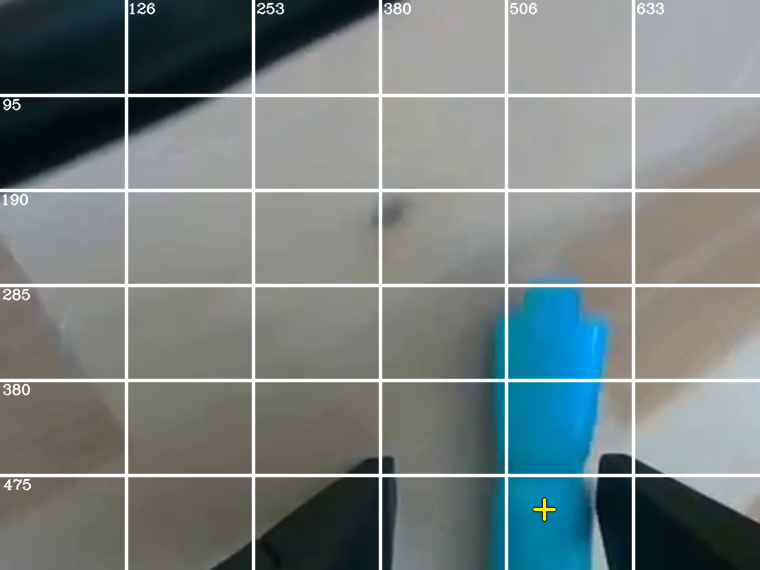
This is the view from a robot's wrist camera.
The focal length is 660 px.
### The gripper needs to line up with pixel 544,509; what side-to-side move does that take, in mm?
right: 5

